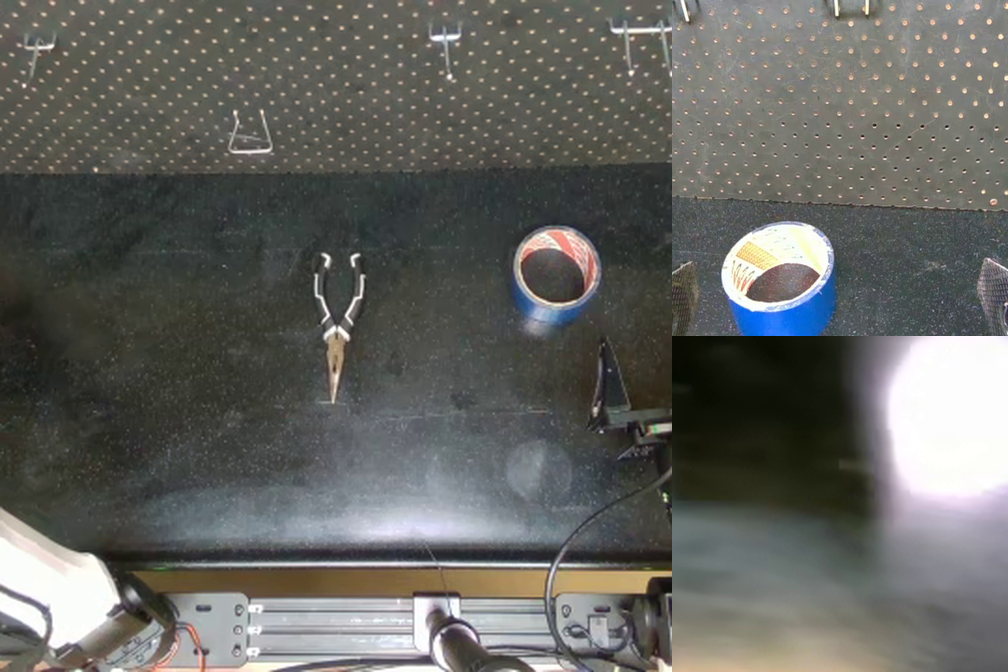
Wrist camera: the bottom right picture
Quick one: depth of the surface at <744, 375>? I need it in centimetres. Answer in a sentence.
From the lens, the surface at <744, 375> is about 10.8 cm away.

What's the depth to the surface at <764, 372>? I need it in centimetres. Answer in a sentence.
The range from the camera to the surface at <764, 372> is 10.8 cm.

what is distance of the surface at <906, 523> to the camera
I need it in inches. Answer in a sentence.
From the lens, the surface at <906, 523> is about 4.9 in away.

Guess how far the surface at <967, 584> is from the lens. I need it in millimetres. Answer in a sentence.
In this image, the depth of the surface at <967, 584> is roughly 133 mm.

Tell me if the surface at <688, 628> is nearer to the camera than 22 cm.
Yes

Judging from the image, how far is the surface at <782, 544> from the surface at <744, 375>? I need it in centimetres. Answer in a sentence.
The estimated distance from the surface at <744, 375> to the surface at <782, 544> is 3.0 cm.

